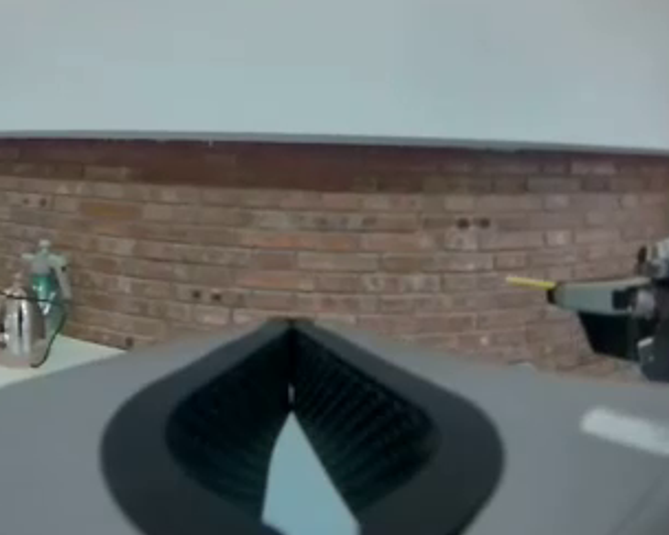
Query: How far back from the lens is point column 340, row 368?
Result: Around 97 mm
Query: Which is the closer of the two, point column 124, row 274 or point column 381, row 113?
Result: Point column 381, row 113
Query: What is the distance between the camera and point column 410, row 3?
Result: Around 759 mm
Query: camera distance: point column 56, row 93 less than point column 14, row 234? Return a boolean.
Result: True
